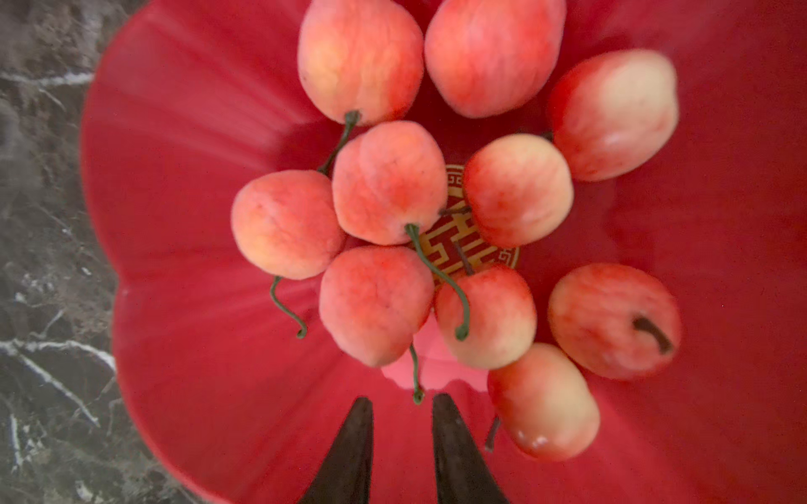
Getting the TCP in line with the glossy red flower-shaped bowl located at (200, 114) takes 7.9 cm to the left and 8.3 cm up.
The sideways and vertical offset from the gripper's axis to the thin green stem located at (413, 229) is 0.3 cm to the right and 5.1 cm up.
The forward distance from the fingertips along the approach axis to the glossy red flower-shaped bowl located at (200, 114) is 5.6 cm.
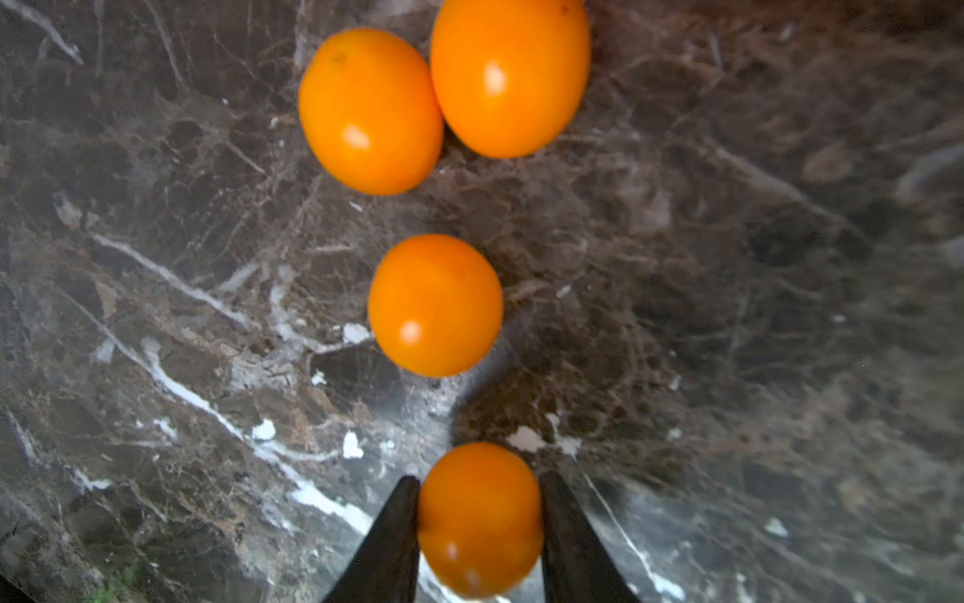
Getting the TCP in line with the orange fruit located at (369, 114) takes 2.4 cm to the left and 8.9 cm up.
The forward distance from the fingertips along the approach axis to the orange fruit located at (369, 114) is 1.5 cm.
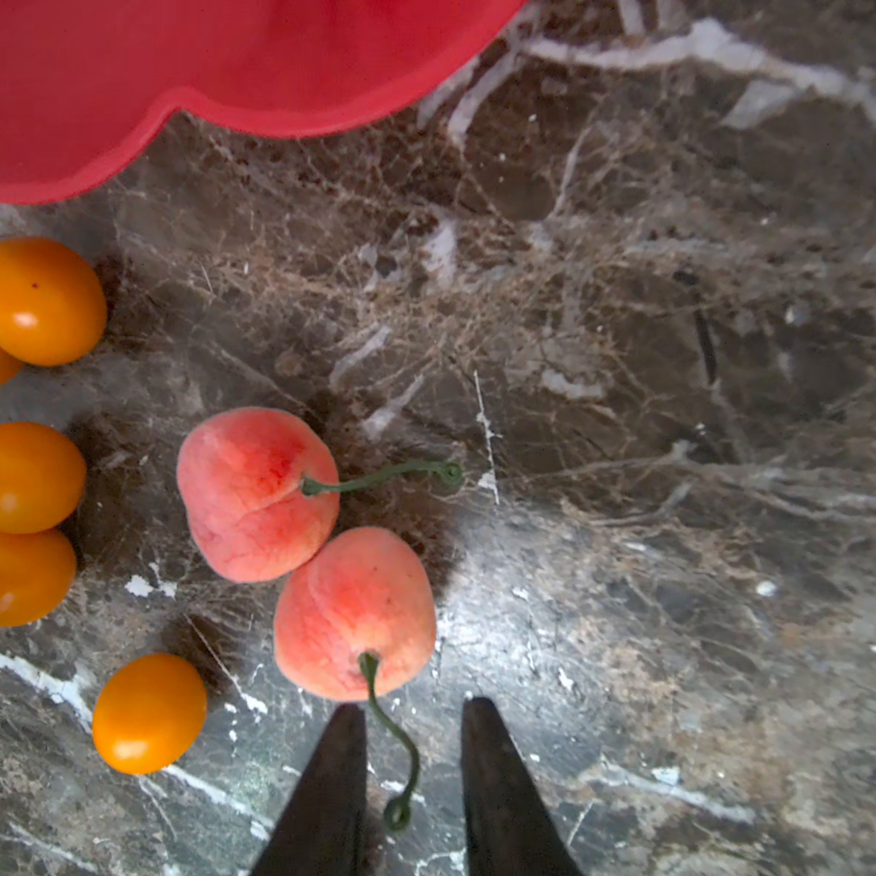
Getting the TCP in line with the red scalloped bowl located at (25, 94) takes 8.8 cm to the left and 10.3 cm up.
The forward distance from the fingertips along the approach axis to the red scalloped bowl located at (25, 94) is 6.9 cm.
